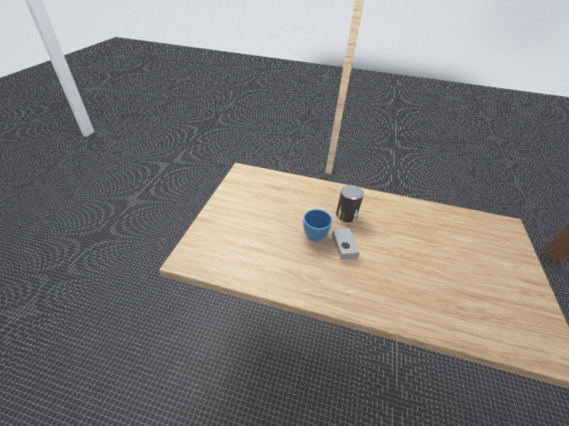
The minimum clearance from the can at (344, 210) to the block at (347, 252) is 5.0 cm.
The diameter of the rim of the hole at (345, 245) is 2.8 cm.
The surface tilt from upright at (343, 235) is 90 deg.
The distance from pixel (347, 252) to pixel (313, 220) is 15.8 cm.
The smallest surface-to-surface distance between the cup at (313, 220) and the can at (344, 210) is 6.9 cm.
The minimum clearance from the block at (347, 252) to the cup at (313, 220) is 1.3 cm.
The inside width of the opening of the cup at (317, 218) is 8.2 cm.
